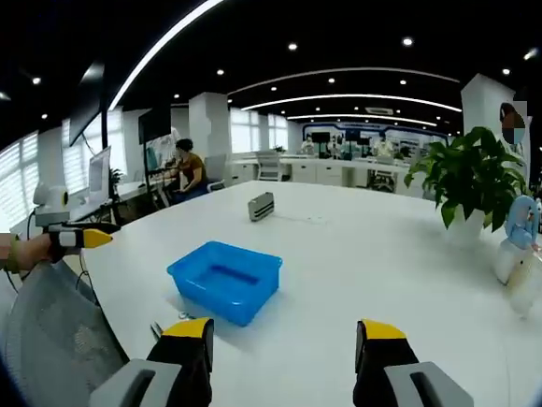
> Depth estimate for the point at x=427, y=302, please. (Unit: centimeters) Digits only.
21.7
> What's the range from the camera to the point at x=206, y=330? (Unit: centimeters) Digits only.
8.5
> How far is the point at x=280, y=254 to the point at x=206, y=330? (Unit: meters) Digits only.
0.342
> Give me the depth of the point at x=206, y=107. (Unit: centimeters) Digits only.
339.7
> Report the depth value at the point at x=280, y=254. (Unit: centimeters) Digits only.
41.9
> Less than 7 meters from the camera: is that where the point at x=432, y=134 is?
Yes
